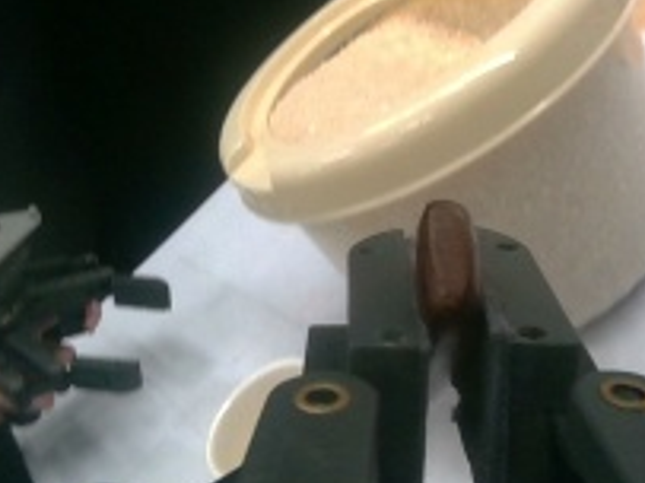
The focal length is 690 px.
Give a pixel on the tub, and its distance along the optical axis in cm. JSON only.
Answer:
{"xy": [462, 106], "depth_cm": 22.8}

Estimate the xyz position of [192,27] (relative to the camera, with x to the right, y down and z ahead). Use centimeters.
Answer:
(-24.0, -40.0, 130.8)

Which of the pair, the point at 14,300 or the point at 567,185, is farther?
the point at 14,300

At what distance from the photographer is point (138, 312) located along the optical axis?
61.7 cm

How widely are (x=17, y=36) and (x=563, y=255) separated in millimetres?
1113

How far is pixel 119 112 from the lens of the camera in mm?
1266

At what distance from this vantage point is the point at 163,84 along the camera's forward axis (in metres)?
1.300

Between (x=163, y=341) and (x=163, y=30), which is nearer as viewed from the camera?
(x=163, y=341)

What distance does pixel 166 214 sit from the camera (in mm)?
1356

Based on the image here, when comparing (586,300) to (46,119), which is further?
(46,119)

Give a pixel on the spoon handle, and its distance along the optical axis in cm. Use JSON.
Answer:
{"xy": [446, 258], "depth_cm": 9.0}

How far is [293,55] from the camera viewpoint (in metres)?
0.373

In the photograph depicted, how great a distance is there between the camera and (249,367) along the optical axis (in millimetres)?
466

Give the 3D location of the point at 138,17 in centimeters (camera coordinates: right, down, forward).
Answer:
(-32.4, -39.7, 124.9)

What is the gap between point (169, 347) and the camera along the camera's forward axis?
0.542m

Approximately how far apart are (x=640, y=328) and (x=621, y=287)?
23 millimetres

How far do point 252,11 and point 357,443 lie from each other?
1.390 m

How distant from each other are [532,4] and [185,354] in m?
0.372

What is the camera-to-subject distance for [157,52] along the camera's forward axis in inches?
50.45
